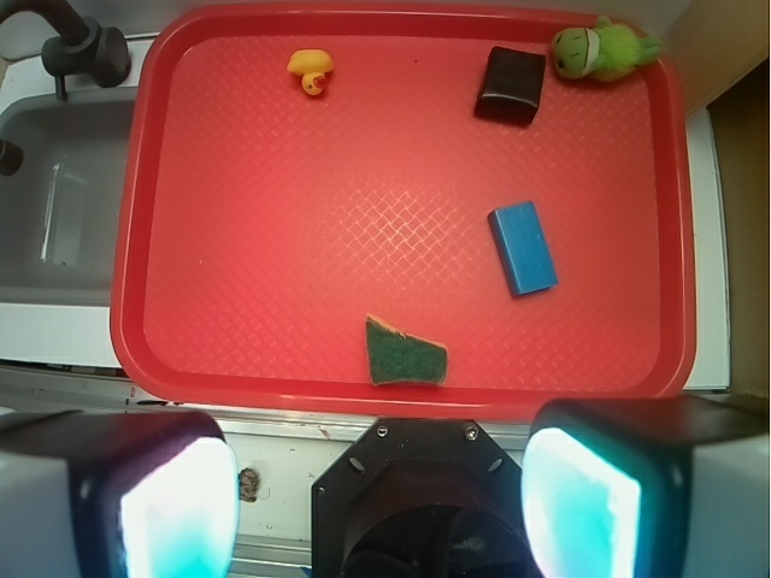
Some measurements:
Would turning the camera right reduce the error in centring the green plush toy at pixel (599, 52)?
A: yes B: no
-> A: yes
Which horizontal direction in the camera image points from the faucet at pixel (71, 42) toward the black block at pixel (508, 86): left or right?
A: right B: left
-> A: right
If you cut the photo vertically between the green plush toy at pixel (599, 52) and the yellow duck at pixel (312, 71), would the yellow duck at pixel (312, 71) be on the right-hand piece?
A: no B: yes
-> A: no
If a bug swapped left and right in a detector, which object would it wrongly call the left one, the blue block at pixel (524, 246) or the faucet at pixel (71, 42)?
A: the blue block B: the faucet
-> A: the blue block
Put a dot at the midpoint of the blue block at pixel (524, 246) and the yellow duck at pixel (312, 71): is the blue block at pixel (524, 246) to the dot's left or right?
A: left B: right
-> B: right
